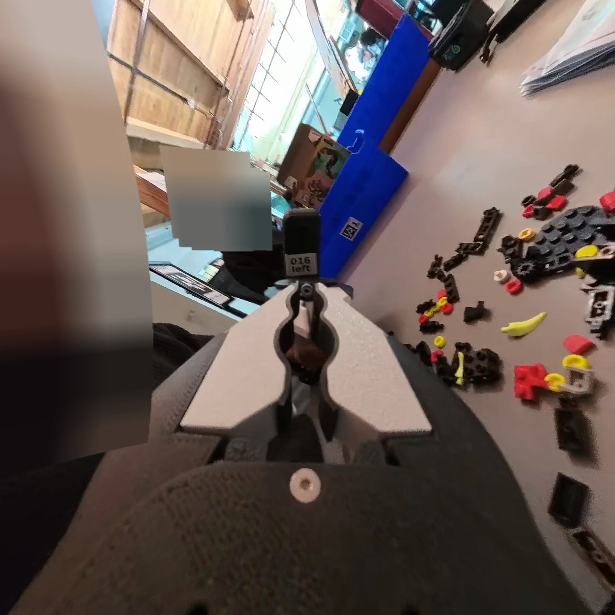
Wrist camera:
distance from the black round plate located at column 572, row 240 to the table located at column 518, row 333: 0.06 m
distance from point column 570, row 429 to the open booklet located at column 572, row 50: 0.27 m
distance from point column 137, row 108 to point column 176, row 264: 2.21 m
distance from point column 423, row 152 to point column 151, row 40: 4.76 m
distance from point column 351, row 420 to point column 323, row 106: 6.21 m
